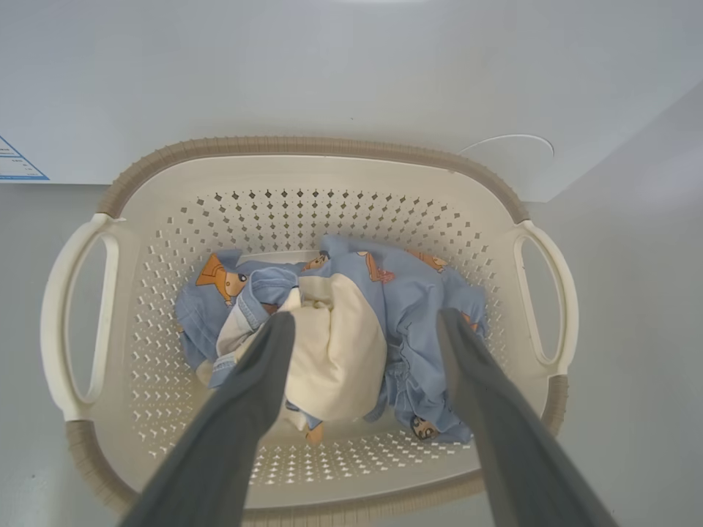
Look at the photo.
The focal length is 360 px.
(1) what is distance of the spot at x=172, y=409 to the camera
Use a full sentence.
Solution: Seen from the camera, the spot at x=172, y=409 lies at a depth of 10.0 inches.
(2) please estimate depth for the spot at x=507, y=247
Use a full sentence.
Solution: Relative to the camera, the spot at x=507, y=247 sits at a depth of 10.8 inches.
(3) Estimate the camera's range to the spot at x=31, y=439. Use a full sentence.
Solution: The spot at x=31, y=439 appears at a camera distance of 11.7 inches.
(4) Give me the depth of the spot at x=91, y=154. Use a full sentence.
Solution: In camera coordinates, the spot at x=91, y=154 has a depth of 11.5 inches.
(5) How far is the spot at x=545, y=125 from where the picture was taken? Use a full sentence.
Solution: The spot at x=545, y=125 has a depth from the camera of 11.2 inches.
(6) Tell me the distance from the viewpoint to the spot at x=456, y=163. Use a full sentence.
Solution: The spot at x=456, y=163 sits 10.8 inches from the camera.
